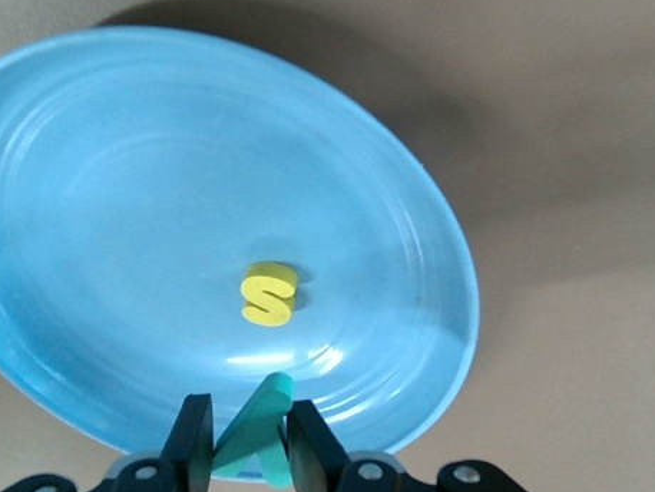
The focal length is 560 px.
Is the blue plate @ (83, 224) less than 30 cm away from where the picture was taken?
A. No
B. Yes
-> B
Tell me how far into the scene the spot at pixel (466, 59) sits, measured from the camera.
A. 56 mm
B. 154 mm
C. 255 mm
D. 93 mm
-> B
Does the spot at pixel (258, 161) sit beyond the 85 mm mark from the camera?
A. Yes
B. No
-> A
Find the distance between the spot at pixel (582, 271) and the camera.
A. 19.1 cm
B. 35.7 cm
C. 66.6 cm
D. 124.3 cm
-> A
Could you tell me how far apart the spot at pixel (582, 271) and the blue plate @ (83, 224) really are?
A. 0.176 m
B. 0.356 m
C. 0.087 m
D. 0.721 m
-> A
